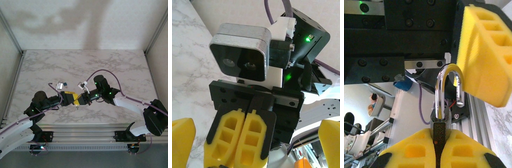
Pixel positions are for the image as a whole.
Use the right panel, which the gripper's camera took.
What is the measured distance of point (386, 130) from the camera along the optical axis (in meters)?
0.796

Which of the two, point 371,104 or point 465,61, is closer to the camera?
point 465,61

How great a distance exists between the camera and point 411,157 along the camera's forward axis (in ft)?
0.226

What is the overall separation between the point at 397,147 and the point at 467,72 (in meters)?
0.061

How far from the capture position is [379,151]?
74.3 centimetres

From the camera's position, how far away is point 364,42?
10.6 cm

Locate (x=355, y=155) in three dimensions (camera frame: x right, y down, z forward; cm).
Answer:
(-43.2, 42.9, 84.7)

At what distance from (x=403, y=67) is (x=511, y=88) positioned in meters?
0.088

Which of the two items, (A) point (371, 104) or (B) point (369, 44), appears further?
(A) point (371, 104)

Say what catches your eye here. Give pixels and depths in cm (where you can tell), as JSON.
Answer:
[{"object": "silver shackle", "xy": [446, 75]}, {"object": "small black padlock", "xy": [440, 127], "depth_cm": 7.4}]

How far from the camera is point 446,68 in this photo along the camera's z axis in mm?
78

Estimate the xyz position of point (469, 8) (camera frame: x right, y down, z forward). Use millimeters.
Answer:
(26, -47, 84)

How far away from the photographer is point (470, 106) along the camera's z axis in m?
0.359

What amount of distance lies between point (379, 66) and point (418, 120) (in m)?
0.473

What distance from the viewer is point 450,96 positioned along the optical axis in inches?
15.67

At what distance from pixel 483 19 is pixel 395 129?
0.705 m

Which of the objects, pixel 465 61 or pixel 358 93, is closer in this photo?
pixel 465 61

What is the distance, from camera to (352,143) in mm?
861
